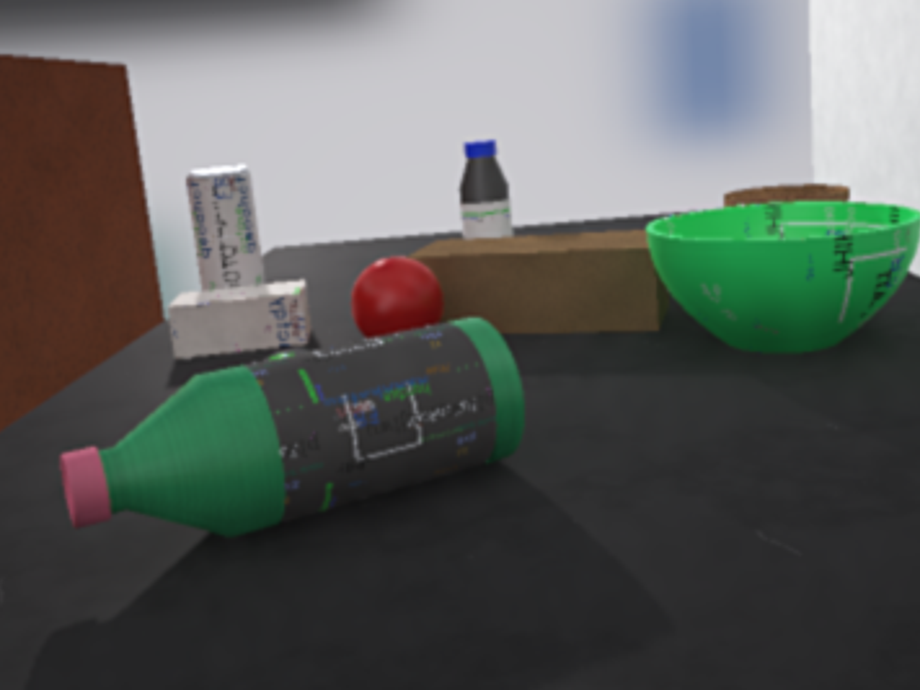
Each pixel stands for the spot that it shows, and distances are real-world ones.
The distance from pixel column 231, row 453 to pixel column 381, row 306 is 30 cm.
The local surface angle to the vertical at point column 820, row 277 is 19°.
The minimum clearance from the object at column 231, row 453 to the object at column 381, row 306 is 18 cm.
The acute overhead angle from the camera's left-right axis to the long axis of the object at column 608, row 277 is 17°.
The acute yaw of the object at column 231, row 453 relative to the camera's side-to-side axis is 29°.
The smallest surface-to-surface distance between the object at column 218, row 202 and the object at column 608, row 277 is 15 cm.
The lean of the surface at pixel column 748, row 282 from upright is 20°.
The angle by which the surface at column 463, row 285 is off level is 90°.
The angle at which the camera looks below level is 14°.
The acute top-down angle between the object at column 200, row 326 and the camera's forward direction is 86°.
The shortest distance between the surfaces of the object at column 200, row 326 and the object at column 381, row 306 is 5 cm.
